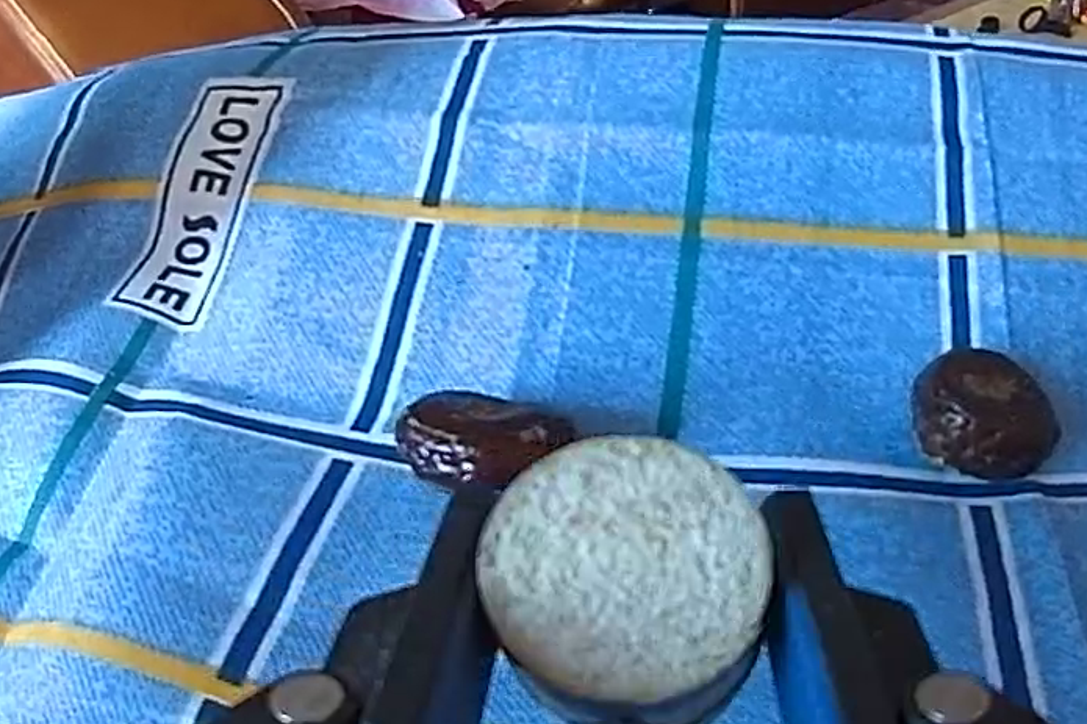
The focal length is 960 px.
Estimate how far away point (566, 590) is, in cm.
9.7
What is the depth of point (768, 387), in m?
0.247
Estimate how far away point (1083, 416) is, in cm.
23.7
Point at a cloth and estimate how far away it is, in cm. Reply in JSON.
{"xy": [721, 233], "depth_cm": 27.5}
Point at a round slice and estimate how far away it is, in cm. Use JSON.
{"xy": [626, 559], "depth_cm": 9.9}
